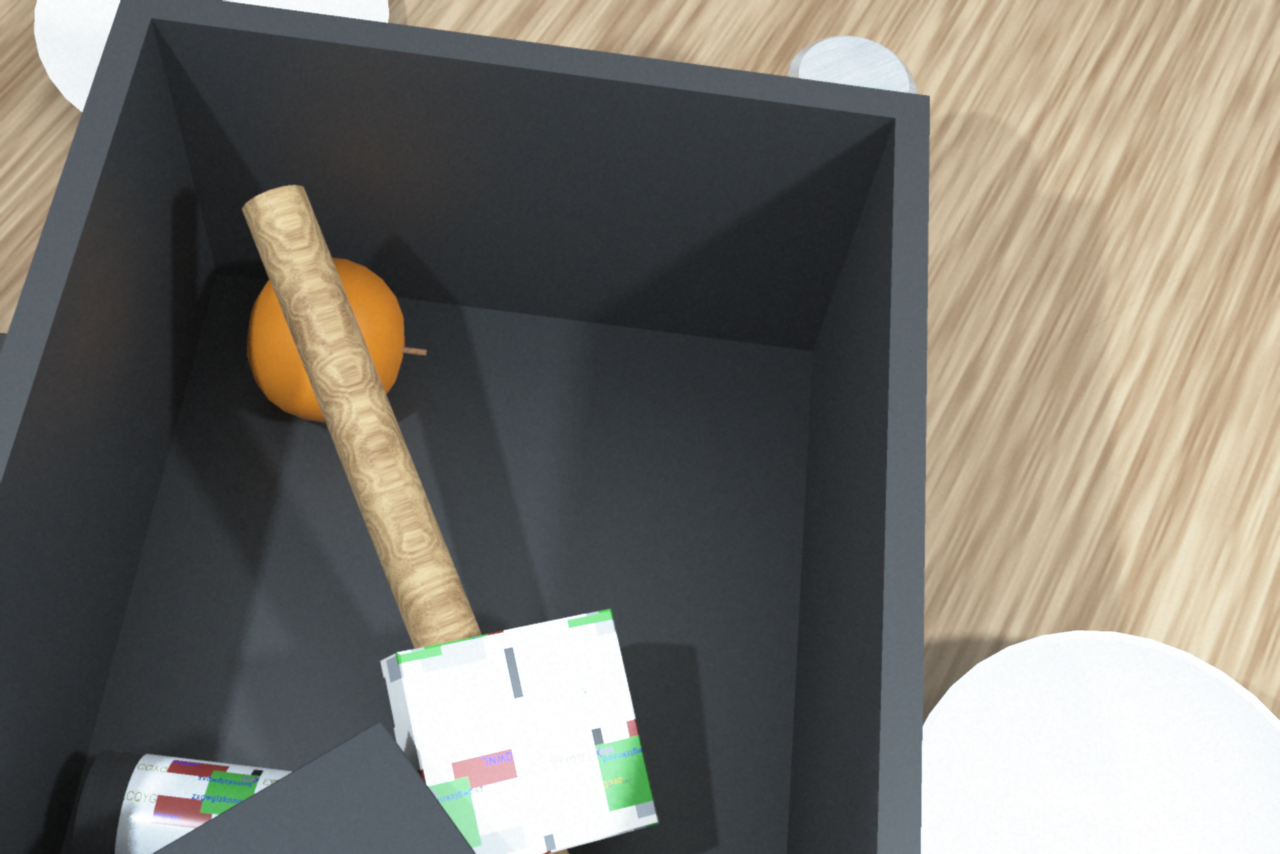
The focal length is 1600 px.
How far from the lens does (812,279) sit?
687 mm

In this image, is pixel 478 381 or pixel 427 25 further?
pixel 427 25

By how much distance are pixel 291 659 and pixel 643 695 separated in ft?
0.469

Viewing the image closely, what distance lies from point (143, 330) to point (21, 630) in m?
0.143

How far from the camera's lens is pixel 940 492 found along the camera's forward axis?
71.2cm

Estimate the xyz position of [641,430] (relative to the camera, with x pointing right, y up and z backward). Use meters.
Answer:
(0.001, -0.002, -0.710)

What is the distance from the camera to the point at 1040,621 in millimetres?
686

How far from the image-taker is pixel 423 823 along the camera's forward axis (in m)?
0.518

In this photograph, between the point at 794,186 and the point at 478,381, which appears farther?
the point at 478,381

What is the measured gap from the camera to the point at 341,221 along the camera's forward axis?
68.3cm

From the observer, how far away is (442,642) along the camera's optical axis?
577 mm

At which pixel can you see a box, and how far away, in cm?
[525, 734], 56.5 cm

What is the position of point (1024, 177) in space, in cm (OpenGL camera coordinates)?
(19.2, 12.5, -80.1)

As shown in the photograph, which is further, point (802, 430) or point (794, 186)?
point (802, 430)

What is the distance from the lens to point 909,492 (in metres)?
0.517

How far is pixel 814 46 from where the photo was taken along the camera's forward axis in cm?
65.2

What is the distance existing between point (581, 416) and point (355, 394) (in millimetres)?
147

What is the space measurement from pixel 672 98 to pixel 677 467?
17.7cm
